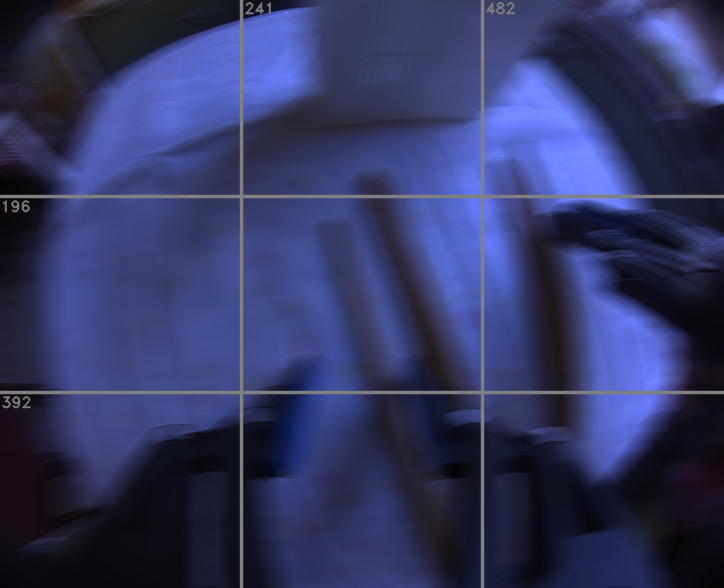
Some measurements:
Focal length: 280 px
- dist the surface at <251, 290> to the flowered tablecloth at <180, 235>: 0.058m
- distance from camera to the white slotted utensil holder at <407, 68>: 0.114m
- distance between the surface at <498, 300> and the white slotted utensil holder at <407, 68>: 0.141m
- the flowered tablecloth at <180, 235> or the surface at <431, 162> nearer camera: the flowered tablecloth at <180, 235>
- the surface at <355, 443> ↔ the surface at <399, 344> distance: 0.053m
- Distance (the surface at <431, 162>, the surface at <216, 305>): 0.148m
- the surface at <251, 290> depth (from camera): 0.131m
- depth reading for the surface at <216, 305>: 0.128m
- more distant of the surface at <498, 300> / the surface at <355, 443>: the surface at <498, 300>
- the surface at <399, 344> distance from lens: 0.133m
